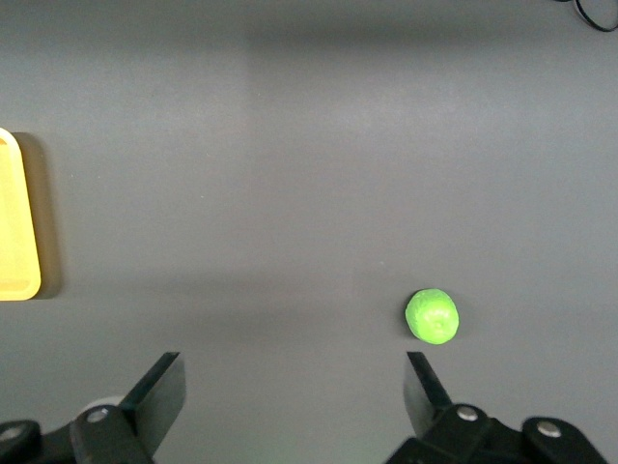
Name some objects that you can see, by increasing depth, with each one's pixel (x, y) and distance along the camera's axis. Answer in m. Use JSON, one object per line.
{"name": "green ball", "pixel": [432, 316], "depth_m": 0.518}
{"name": "yellow plastic tray", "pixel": [19, 266], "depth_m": 0.599}

